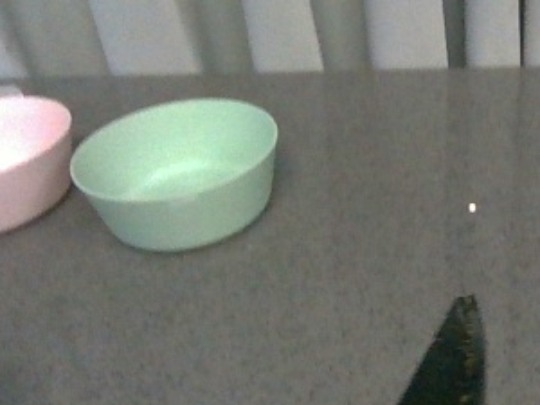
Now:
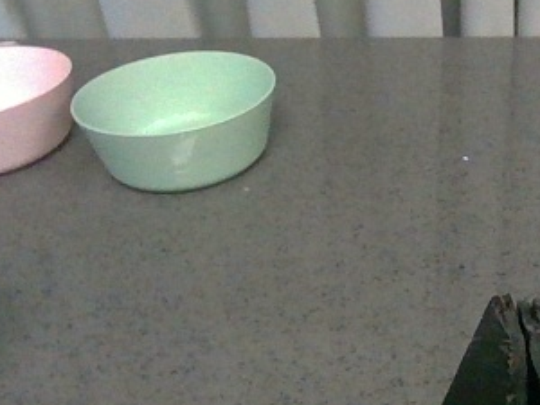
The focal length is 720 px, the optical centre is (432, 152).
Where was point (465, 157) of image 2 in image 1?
[472, 206]
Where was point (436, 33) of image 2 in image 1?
[441, 64]
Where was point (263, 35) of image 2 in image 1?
[266, 69]
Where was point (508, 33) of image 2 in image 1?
[514, 63]
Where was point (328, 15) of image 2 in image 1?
[331, 46]
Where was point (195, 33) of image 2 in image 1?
[196, 68]
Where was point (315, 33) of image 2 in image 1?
[318, 66]
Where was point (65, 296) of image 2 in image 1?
[67, 373]
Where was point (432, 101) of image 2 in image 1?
[438, 141]
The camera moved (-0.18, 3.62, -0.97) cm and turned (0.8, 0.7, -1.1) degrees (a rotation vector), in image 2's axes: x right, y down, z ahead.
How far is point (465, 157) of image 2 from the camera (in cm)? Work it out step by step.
Same point in image 1: (472, 206)
Lens distortion: small
Without the rotation = (472, 206) rotated by (-0.8, -0.7, 1.1) degrees = (462, 217)
Shift in y = 217 - 157 = 60 px
Pixels from centre = 217 - 152 = 65 px
Depth = (focal length · move down - pixels from centre · move ahead) / shift = (720 · 3.62 - 65 · (-0.97)) / 60 = (2606.4 - (-63.05)) / 60 = 2669.45 / 60 = 44.5 cm
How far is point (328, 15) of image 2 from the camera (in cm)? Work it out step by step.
Same point in image 1: (331, 46)
Lens distortion: small
Without the rotation = (331, 46) rotated by (-0.8, -0.7, 1.1) degrees = (324, 54)
Shift in y = 54 - 15 = 39 px
Pixels from centre = 54 - 152 = -98 px
Depth = (focal length · move down - pixels from centre · move ahead) / shift = (720 · 3.62 - (-98) · (-0.97)) / 39 = (2606.4 - 95.06) / 39 = 2511.34 / 39 = 64.4 cm
